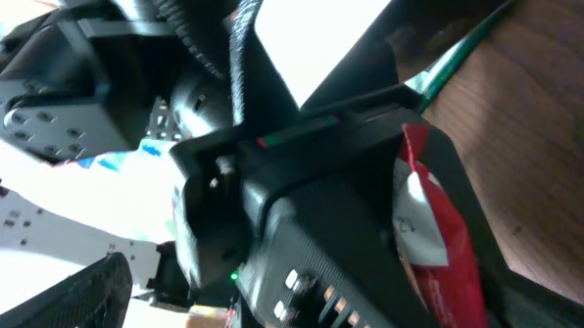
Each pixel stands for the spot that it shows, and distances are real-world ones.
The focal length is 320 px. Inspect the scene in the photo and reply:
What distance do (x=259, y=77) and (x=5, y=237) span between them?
1.235 ft

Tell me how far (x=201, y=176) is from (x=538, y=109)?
14.1 centimetres

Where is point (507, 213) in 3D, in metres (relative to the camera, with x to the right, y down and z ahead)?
(0.093, 0.022, 0.139)

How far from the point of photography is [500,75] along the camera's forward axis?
15.7 centimetres

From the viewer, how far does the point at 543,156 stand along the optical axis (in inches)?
5.13

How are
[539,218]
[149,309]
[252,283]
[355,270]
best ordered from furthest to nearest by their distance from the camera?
[149,309] → [539,218] → [252,283] → [355,270]

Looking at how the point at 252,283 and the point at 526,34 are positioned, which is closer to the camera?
the point at 252,283

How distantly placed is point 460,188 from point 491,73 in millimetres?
98

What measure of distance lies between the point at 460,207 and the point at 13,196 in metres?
0.431

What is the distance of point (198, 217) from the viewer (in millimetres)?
87

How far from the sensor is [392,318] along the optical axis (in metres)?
0.069

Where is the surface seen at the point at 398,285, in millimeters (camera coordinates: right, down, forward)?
(24, 28, 74)

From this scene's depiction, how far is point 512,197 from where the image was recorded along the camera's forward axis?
0.139m

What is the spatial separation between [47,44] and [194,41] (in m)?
0.071

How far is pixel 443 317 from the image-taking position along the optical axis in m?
0.076

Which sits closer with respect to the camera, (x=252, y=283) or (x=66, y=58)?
(x=252, y=283)

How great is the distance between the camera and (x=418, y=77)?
19.9 centimetres

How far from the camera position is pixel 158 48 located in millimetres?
144

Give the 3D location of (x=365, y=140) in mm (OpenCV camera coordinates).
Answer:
(22, -7, 95)

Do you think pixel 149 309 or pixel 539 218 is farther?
pixel 149 309

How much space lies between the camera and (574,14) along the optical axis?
0.130 m

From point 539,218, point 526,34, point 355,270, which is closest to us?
point 355,270
